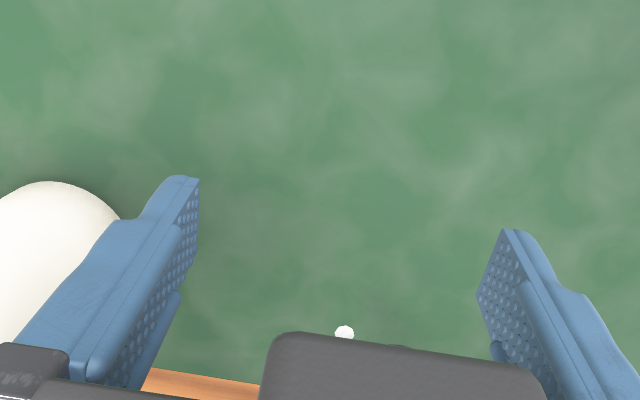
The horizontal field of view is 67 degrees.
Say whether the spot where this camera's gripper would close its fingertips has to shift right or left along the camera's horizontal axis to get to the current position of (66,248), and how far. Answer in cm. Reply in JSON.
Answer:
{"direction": "left", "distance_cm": 14.3}

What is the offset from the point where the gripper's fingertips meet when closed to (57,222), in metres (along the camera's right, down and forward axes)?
(-0.153, 0.000, 0.109)

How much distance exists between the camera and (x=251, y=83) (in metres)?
0.27

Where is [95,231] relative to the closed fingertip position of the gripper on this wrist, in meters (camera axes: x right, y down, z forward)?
(-0.140, 0.006, 0.126)

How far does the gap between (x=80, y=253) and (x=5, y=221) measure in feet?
0.13

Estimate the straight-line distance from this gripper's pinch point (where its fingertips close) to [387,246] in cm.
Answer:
15.6

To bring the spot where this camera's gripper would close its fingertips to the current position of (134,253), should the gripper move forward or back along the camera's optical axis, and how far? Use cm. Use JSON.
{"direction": "back", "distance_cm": 4.6}

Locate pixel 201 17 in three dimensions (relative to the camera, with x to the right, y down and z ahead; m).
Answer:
(-0.062, -0.096, 0.255)

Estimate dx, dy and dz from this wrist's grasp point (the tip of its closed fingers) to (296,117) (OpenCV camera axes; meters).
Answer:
(-0.021, -0.060, 0.118)

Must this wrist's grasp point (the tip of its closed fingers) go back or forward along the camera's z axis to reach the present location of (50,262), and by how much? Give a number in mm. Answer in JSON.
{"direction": "forward", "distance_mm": 86}

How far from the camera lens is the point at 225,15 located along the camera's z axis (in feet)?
0.83

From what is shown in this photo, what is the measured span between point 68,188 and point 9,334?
4.53 inches

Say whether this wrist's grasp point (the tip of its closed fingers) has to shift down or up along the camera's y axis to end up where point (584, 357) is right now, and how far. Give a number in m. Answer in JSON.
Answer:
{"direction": "down", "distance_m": 0.022}

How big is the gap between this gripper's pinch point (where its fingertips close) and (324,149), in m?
0.13

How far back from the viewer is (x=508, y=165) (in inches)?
11.04

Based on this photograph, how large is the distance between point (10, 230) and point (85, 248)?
38 mm

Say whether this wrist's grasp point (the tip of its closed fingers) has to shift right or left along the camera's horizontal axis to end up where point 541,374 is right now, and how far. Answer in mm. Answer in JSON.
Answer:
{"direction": "right", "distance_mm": 45}

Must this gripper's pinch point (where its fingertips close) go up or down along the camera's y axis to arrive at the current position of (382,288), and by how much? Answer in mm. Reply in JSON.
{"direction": "down", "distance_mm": 46}

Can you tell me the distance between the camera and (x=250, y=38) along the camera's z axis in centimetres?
25.8

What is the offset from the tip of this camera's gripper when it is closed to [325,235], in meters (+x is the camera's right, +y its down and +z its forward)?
(-0.005, 0.010, 0.150)
